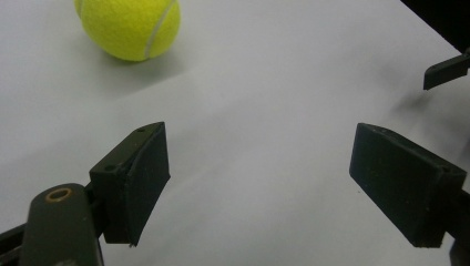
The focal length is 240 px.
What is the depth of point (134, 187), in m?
0.072
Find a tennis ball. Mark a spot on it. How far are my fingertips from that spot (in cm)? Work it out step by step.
Where the fingertips would meet: pixel (256, 137), depth: about 11.2 cm
Tennis ball: pixel (131, 26), depth: about 14.6 cm
Forward = object depth - fingertip depth = 14.6 - 11.2 = 3.4 cm
Right of the fingertips: about -7.3 cm
Down from the fingertips: about -6.8 cm
Straight-line distance = sqrt(forward^2 + right^2 + down^2) = sqrt(3.4^2 + (-7.3)^2 + (-6.8)^2) = 10.5 cm
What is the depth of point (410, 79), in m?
0.304
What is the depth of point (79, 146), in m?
0.151
